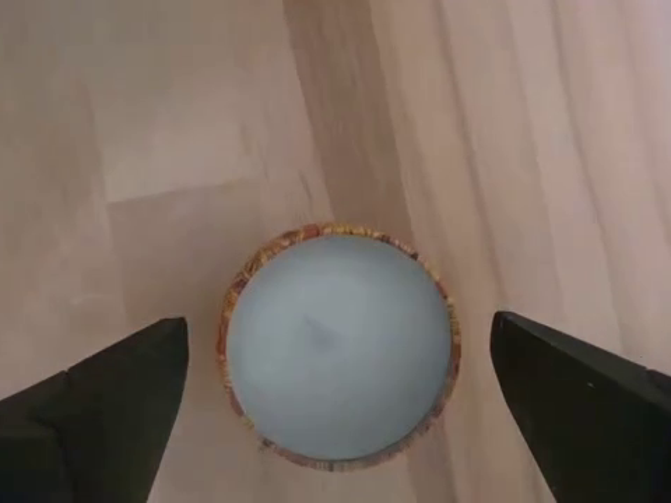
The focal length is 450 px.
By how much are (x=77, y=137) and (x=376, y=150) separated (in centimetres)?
9.4

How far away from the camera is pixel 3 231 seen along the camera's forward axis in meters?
0.131

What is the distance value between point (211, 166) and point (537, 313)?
4.55 inches

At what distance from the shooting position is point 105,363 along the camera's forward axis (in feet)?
0.237

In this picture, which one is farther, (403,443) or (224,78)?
(224,78)

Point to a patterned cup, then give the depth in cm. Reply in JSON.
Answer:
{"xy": [336, 347], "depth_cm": 11.4}

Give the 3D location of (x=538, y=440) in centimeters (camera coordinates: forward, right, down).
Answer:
(9.2, 4.0, 3.7)

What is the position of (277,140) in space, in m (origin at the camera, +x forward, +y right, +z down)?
(0.143, -0.019, -0.035)

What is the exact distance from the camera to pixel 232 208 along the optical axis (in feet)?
0.461

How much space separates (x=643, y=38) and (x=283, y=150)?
128 millimetres

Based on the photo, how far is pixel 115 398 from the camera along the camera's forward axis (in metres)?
0.066

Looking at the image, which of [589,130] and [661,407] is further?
[589,130]

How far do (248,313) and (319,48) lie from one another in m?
0.090

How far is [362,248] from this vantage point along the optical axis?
0.113 meters

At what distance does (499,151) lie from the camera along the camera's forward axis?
15.2 cm

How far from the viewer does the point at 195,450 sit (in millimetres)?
137

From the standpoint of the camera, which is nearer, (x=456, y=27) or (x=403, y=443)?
(x=403, y=443)

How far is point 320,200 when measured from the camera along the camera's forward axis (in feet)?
0.473
